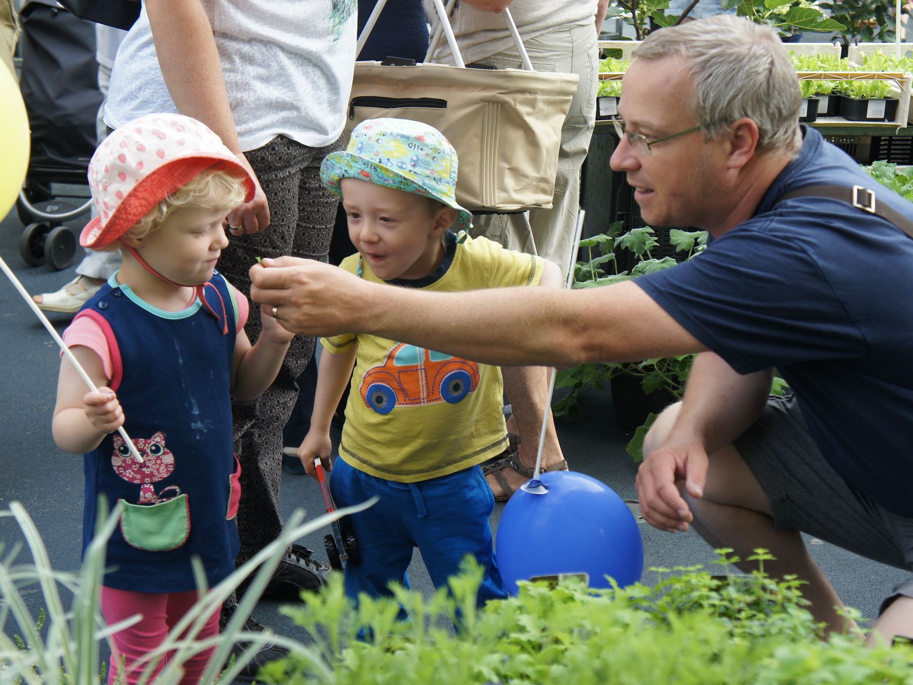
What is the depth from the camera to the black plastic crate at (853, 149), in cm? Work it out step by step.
Edge pixels: (826, 139), (871, 141)
True size parallel to the image plane: about 21.5 cm
Apparent size = sqrt((871 - 826)^2 + (141 - 139)^2) = 45 px
Focal length: about 950 px
Distance = focal length * true size / apparent size = 950 * 21.5 / 45 = 453.9 cm
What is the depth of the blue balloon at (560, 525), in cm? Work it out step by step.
Edge pixels: (495, 538), (642, 538)
True size parallel to the image plane: about 29.1 cm
Apparent size = 642 - 495 = 147 px
Distance = focal length * true size / apparent size = 950 * 29.1 / 147 = 188.1 cm
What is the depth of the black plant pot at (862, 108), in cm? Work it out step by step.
Edge pixels: (840, 108), (896, 110)
True size parallel to the image plane: about 25.0 cm
Apparent size = sqrt((896 - 840)^2 + (110 - 108)^2) = 56 px
Distance = focal length * true size / apparent size = 950 * 25.0 / 56 = 424.1 cm
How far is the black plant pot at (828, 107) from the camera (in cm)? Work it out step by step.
Edge pixels: (817, 106), (840, 106)
True size parallel to the image plane: about 10.5 cm
Apparent size = 840 - 817 = 23 px
Distance = focal length * true size / apparent size = 950 * 10.5 / 23 = 433.7 cm
